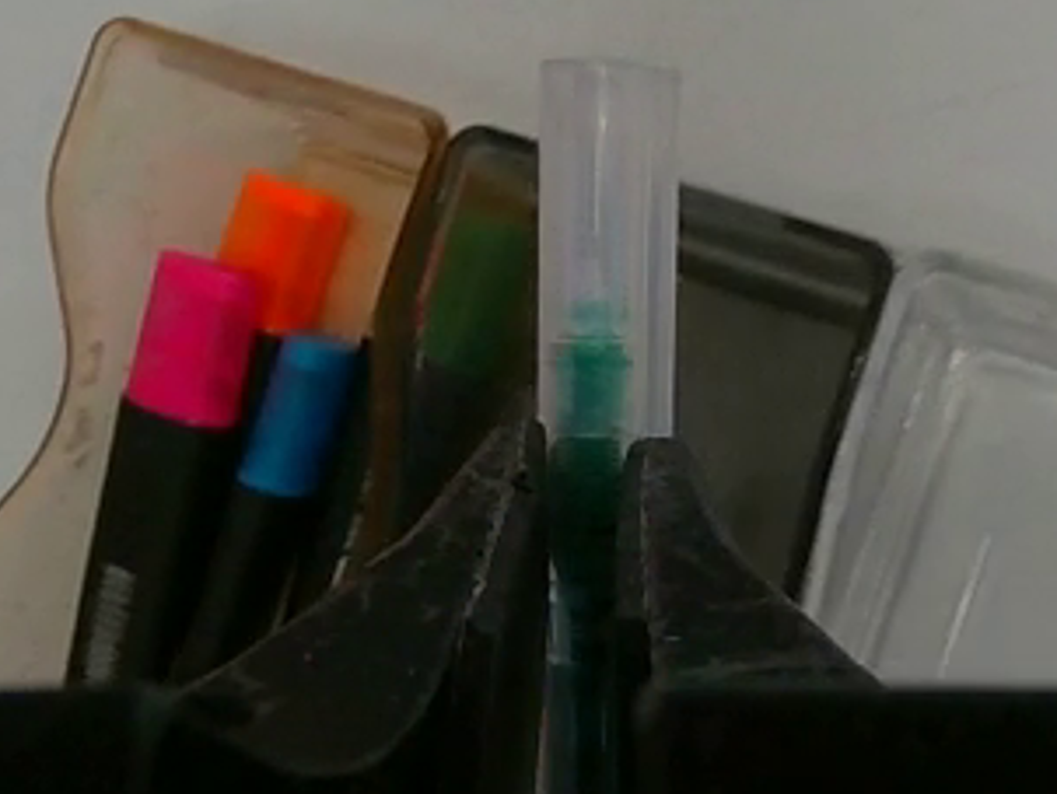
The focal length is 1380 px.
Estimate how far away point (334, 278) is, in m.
0.31
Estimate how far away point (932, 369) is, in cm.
26.9
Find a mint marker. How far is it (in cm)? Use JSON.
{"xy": [610, 110], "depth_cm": 15.2}
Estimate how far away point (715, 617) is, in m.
0.09
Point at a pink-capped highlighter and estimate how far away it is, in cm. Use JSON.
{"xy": [173, 449], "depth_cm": 28.5}
